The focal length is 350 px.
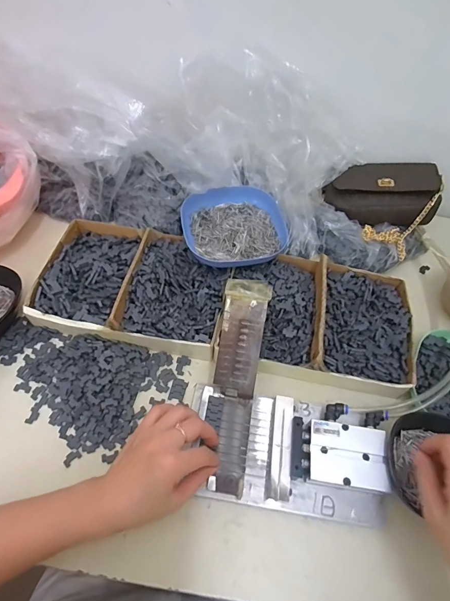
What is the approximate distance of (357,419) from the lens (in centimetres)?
40.6

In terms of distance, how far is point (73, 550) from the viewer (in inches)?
12.95

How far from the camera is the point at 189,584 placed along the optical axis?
1.069ft

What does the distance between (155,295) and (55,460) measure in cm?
21.3

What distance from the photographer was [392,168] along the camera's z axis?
0.552m

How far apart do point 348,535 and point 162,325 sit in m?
0.306

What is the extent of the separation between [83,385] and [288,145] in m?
0.431

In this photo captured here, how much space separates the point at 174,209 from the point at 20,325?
0.263m

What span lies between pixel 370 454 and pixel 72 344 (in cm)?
36.9

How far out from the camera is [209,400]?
40.1cm

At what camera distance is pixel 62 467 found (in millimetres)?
372

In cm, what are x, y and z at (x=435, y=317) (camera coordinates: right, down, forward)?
(30.6, 2.5, 49.8)

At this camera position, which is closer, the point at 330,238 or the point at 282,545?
the point at 282,545

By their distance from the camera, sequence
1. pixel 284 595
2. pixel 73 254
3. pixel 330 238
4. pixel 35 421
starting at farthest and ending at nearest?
pixel 330 238
pixel 73 254
pixel 35 421
pixel 284 595

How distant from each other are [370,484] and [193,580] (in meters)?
0.195

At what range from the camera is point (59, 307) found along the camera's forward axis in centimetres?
44.3

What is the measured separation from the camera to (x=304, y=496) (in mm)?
360

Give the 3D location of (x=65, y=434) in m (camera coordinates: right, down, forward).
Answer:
(-0.177, 0.149, 0.389)

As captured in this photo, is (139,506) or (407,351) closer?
(139,506)

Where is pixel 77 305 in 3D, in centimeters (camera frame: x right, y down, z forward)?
(-18.8, 0.7, 45.0)

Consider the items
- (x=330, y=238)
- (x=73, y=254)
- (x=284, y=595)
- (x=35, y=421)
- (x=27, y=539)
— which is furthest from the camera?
(x=330, y=238)

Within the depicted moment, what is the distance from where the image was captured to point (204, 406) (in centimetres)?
39.6

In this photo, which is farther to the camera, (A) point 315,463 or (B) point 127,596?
(B) point 127,596
